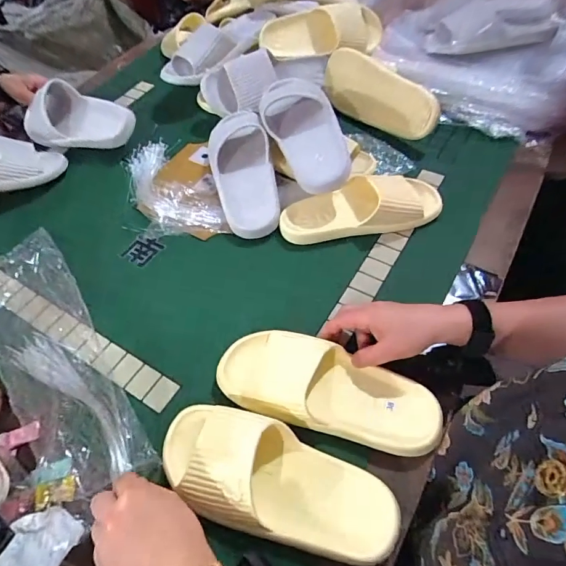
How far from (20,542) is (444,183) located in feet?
2.408

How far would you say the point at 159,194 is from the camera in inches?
26.51

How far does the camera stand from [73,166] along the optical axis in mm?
785

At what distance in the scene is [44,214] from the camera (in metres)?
0.714

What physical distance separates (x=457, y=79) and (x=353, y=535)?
2.502 feet

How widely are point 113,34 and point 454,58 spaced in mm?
1066

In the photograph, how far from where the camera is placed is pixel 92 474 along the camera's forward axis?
45.3 cm

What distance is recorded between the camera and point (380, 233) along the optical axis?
62.5 centimetres

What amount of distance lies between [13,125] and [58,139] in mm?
317

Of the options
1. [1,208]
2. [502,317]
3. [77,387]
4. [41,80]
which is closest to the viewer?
[502,317]

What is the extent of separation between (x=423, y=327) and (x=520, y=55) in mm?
678

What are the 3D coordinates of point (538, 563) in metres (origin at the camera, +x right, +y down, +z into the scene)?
(0.142, 0.156, 0.228)

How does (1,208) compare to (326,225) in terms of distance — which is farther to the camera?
(1,208)

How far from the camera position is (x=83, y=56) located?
1307mm

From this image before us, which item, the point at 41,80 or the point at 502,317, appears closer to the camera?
the point at 502,317

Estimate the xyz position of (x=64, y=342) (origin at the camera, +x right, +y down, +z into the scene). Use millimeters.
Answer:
(-291, 79, 555)

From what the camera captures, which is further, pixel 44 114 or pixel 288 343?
pixel 44 114

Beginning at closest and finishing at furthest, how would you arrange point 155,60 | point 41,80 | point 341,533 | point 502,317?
point 341,533 → point 502,317 → point 41,80 → point 155,60

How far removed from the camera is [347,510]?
1.330 ft

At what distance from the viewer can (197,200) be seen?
0.657m

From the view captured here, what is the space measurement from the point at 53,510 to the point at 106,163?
584 mm

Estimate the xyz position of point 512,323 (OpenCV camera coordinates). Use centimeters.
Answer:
(24.6, 4.3, 43.7)

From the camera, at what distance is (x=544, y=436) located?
28.7cm
